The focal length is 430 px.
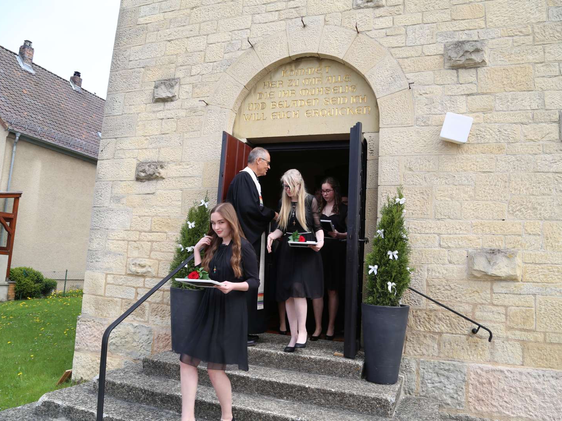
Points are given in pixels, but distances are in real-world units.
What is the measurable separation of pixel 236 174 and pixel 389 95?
1819 millimetres

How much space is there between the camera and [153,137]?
5.46 meters

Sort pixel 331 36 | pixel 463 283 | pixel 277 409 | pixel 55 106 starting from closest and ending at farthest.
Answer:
1. pixel 277 409
2. pixel 463 283
3. pixel 331 36
4. pixel 55 106

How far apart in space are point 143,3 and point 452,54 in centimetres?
409

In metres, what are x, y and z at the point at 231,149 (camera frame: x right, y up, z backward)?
(-0.54, 0.67, -4.76)

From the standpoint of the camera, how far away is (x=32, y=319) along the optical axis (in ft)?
30.0

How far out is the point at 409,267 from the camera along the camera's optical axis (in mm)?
4089

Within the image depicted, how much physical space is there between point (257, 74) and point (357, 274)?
104 inches

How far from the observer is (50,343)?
7055mm

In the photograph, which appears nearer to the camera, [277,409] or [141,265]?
[277,409]

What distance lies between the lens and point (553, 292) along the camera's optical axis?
3718mm

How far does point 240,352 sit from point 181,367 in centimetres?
42

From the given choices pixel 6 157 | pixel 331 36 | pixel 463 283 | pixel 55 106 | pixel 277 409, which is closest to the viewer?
pixel 277 409

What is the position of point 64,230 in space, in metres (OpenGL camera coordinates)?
(-7.69, -0.70, -15.52)

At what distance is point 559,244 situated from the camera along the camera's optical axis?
12.4 ft

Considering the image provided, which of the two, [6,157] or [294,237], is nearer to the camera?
[294,237]

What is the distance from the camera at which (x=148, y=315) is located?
5127 mm

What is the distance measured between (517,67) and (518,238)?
167cm

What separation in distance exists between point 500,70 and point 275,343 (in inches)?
139

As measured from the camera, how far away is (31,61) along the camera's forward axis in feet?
57.4

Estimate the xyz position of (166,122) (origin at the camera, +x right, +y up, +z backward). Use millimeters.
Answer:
(-1438, 1108, -5417)

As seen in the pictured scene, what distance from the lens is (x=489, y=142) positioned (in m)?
4.08
